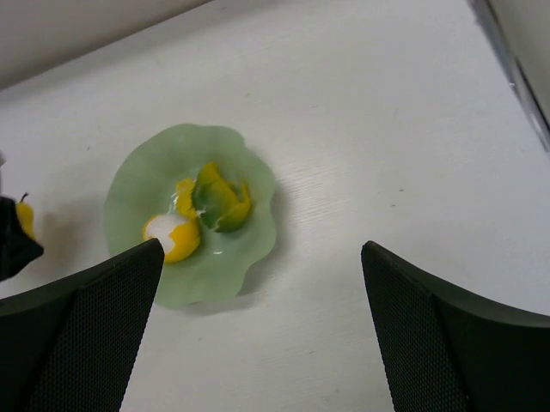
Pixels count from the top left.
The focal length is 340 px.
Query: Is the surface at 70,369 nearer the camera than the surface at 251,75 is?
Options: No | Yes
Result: Yes
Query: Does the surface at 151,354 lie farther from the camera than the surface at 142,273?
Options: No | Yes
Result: Yes
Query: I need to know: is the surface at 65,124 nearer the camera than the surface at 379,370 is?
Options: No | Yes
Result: No
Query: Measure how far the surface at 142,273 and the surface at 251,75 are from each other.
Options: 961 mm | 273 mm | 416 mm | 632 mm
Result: 416 mm
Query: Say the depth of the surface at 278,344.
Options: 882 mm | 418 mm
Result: 418 mm
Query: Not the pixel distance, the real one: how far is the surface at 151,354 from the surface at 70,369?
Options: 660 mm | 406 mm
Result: 406 mm
